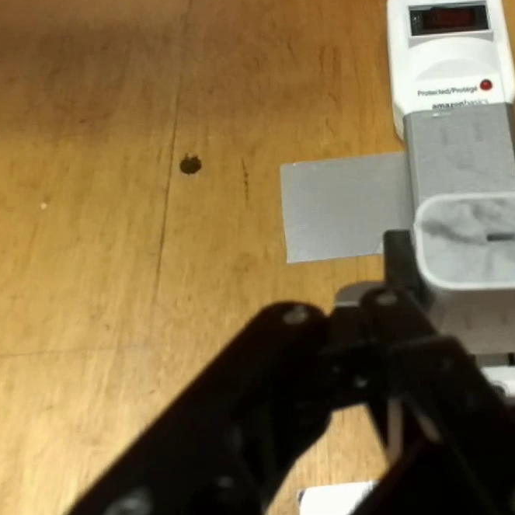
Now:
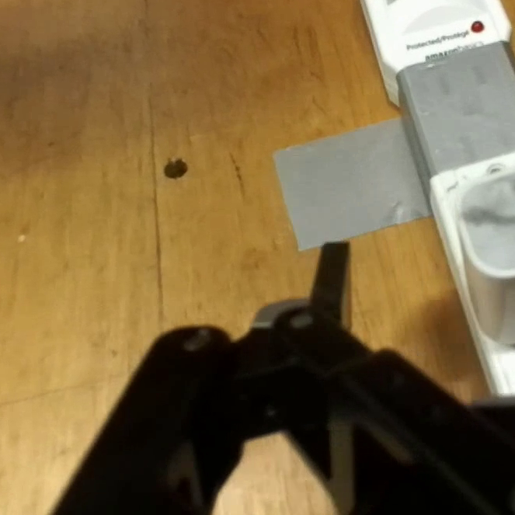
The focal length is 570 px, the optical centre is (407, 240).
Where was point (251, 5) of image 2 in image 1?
[286, 17]
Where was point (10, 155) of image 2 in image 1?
[45, 125]
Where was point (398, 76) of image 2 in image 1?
[405, 118]
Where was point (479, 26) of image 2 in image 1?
[488, 85]
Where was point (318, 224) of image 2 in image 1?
[308, 240]
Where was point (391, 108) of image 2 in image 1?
[396, 141]
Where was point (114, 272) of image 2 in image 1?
[120, 252]
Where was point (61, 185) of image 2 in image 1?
[86, 161]
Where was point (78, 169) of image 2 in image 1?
[103, 149]
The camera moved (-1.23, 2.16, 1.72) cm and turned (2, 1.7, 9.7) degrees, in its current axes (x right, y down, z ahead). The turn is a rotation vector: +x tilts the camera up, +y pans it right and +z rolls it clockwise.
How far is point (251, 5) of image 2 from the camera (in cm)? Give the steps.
In image 1: (286, 17)
Lens distortion: small
Without the rotation = (286, 17) rotated by (-2, -1.7, -9.7) degrees = (236, 63)
Shift in y = 63 − 5 = 58 px
Pixels from centre = 63 − 240 = -177 px
Depth = (focal length × move down − pixels from centre × move ahead) ÷ shift = (570 × 2.16 − (-177) × 1.72) ÷ 58 = (1231.2 − (-304.44)) ÷ 58 = 1535.64 ÷ 58 = 26.5 cm
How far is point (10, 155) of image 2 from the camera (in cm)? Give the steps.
In image 1: (45, 125)
Lens distortion: small
Without the rotation = (45, 125) rotated by (-2, -1.7, -9.7) degrees = (10, 208)
Shift in y = 208 − 155 = 53 px
Pixels from centre = 208 − 240 = -32 px
Depth = (focal length × move down − pixels from centre × move ahead) ÷ shift = (570 × 2.16 − (-32) × 1.72) ÷ 53 = (1231.2 − (-55.04)) ÷ 53 = 1286.24 ÷ 53 = 24.3 cm
